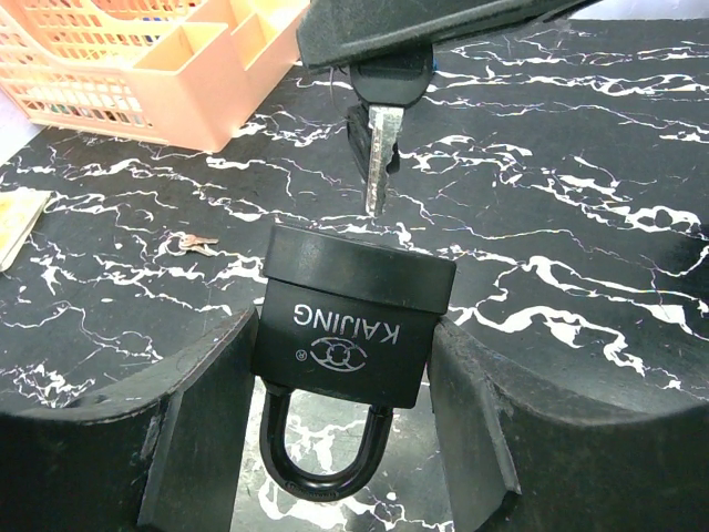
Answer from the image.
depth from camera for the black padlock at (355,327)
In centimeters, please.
12.3 cm
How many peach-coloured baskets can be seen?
There is one peach-coloured basket.
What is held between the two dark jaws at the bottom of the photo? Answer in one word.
Padlock
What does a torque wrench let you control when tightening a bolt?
How much twisting force is applied
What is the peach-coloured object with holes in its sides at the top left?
It is a plastic basket.
